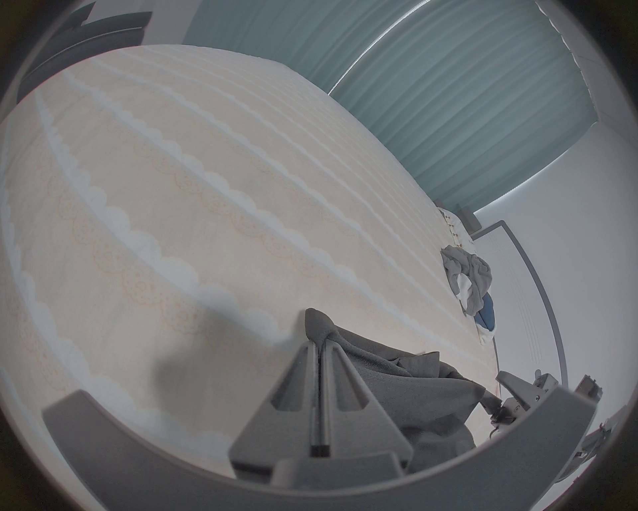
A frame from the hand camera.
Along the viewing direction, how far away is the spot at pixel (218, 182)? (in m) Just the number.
0.126
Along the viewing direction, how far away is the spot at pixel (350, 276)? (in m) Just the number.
0.172
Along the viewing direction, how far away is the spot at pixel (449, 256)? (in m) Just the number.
0.482
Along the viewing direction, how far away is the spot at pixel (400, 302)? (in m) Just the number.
0.211
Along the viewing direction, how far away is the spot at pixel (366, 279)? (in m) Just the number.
0.185
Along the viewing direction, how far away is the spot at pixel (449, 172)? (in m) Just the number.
1.171
